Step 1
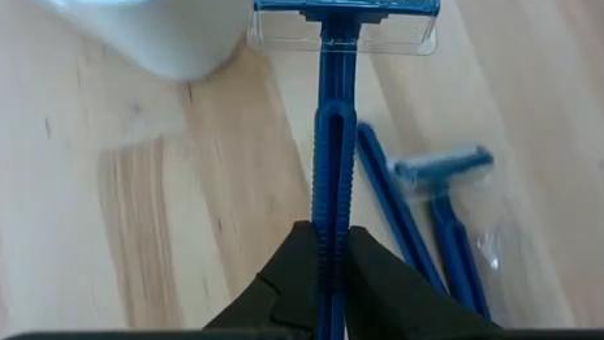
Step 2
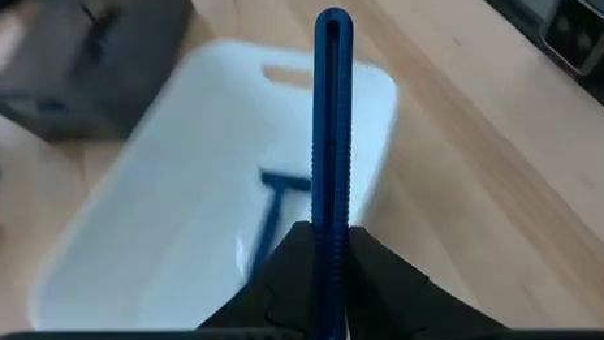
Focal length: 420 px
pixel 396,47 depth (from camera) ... 0.34 metres
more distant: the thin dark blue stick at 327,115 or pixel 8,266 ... pixel 8,266
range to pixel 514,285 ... 0.24 metres
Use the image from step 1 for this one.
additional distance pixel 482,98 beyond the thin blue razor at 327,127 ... 0.09 metres
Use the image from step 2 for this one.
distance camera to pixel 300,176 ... 0.30 metres
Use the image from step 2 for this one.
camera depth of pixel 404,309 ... 0.06 metres
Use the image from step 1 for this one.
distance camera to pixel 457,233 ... 0.17 metres
